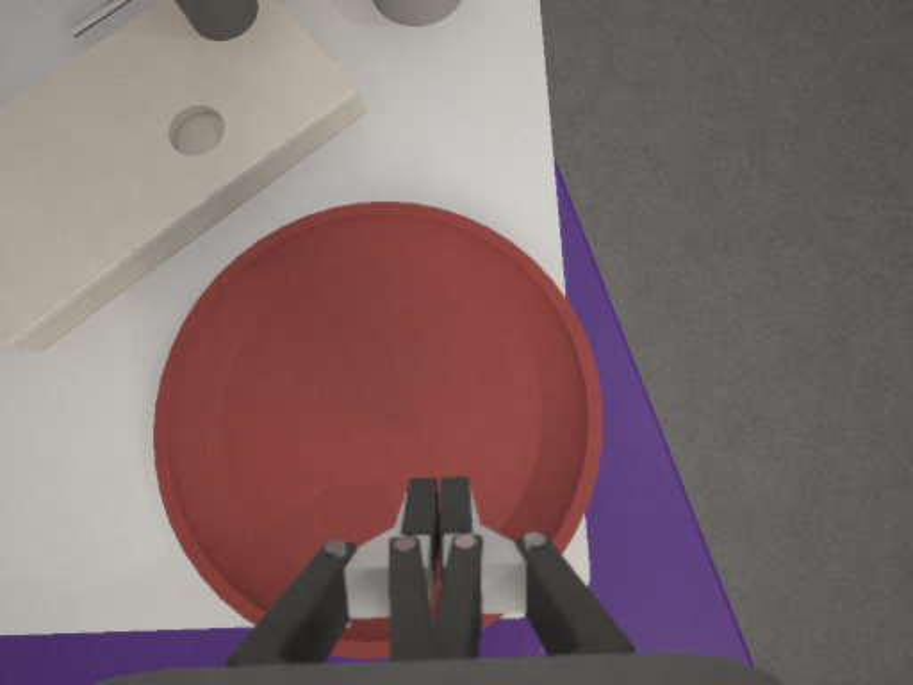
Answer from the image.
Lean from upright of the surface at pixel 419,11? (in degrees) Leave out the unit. 7
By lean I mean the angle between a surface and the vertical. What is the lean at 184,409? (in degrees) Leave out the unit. 57
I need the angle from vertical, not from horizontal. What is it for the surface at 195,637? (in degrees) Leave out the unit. 88
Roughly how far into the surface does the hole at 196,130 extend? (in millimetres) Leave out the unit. 6
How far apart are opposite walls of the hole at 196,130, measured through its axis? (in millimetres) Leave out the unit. 21
